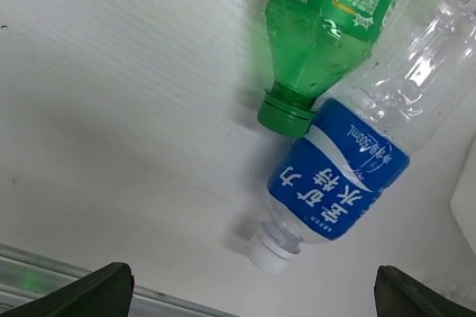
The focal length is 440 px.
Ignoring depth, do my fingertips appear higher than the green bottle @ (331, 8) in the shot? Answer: No.
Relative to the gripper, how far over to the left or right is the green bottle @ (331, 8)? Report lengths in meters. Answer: Just about 0.035 m right.
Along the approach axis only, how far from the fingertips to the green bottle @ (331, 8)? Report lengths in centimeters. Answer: I'd say 13.0 cm.
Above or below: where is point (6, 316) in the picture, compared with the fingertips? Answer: Point (6, 316) appears below the fingertips in the picture.
